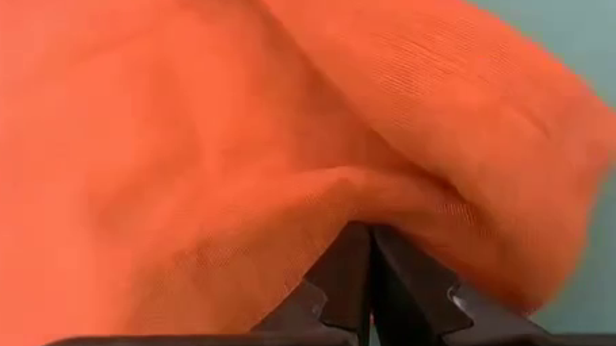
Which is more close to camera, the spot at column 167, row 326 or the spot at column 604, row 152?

The spot at column 604, row 152.

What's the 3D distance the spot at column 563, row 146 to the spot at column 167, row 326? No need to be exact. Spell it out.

One hundred sixteen millimetres.

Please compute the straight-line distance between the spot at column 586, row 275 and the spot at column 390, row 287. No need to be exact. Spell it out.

Fifty-five millimetres.

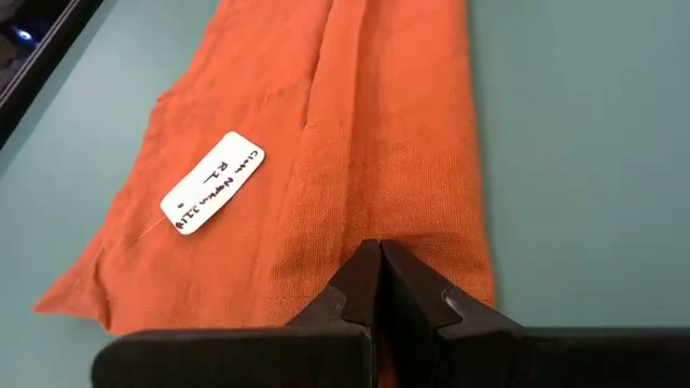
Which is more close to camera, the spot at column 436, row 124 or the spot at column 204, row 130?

The spot at column 436, row 124.

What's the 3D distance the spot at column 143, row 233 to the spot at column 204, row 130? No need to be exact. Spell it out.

Fifty-six millimetres.

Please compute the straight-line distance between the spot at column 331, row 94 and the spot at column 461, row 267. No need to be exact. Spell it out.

Eighty-five millimetres.

